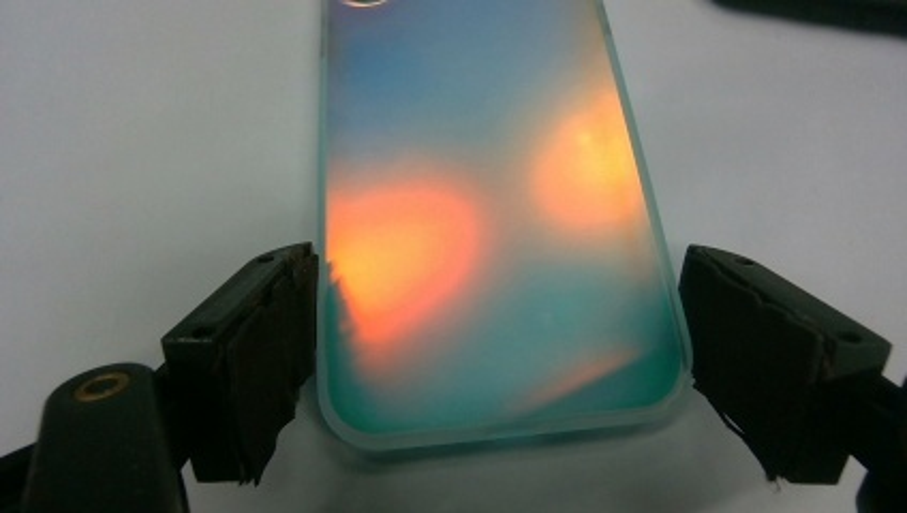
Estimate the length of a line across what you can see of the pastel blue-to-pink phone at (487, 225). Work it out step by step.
Actual size ~ 6.9 cm
Edges: (324, 225), (657, 225)
Size in the image = 657 - 324 = 333 px
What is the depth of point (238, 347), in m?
0.062
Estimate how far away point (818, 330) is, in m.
0.061
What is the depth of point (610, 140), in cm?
10.2
